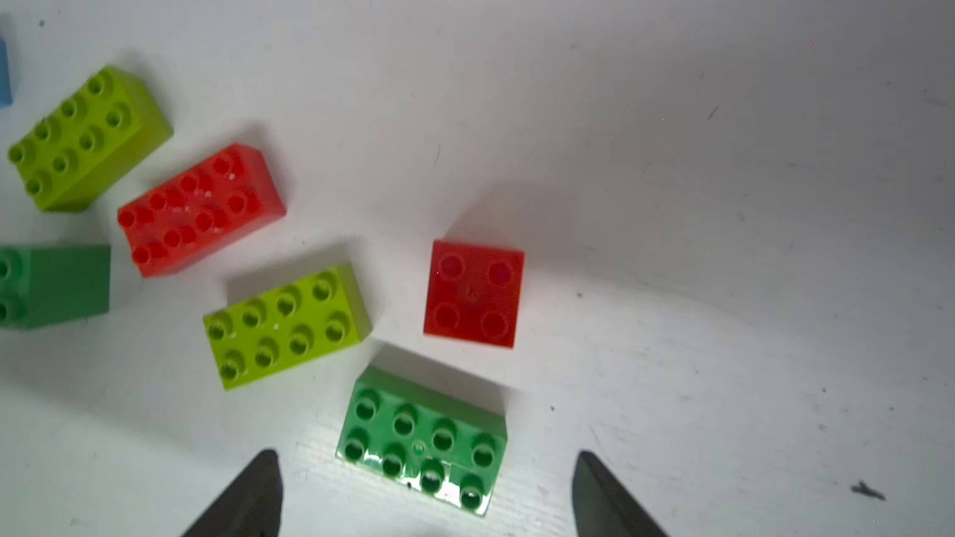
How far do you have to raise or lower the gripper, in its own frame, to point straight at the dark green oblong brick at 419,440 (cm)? down by 5.6
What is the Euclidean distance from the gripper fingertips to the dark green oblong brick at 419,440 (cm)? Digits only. 7.8
